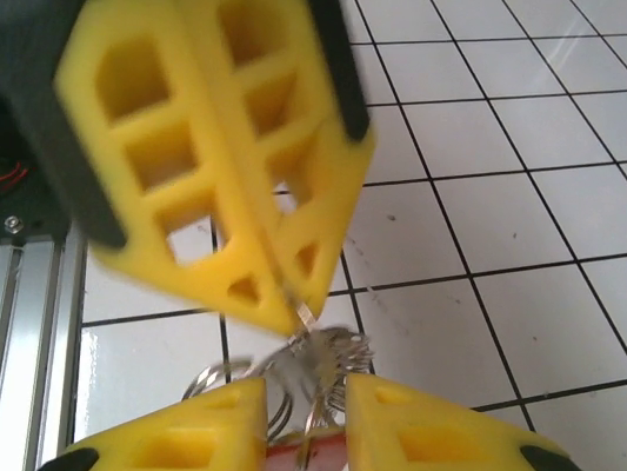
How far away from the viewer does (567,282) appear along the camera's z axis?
39.0cm

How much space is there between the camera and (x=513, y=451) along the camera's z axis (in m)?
0.063

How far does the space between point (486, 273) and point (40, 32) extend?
37.5 centimetres

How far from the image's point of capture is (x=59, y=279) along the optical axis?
0.340 m

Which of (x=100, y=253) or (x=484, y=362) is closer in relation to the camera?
(x=100, y=253)

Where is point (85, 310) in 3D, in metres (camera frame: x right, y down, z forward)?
(-0.164, 0.054, 0.328)

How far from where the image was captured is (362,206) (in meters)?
0.406

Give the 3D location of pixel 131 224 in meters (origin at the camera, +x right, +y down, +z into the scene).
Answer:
(-0.027, -0.002, 0.069)

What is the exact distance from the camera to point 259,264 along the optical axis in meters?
0.078

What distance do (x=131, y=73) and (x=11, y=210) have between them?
35.3cm

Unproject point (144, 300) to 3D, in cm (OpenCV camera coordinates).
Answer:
(-12.4, 4.8, 33.7)

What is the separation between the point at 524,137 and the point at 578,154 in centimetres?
5.5

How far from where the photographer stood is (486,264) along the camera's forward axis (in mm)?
389

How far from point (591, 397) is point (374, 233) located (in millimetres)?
196

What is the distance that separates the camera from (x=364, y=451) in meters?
0.070

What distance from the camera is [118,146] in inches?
2.59

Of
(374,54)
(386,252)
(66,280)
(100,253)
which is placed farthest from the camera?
(374,54)

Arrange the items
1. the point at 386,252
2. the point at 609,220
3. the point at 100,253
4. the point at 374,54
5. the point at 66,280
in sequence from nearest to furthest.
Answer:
1. the point at 100,253
2. the point at 66,280
3. the point at 386,252
4. the point at 609,220
5. the point at 374,54

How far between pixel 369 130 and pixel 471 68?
50.7 cm

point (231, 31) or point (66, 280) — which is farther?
point (66, 280)

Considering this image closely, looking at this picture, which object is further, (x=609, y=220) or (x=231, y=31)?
(x=609, y=220)

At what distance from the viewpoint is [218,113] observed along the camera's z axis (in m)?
0.070

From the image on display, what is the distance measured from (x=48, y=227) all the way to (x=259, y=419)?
33.6 centimetres
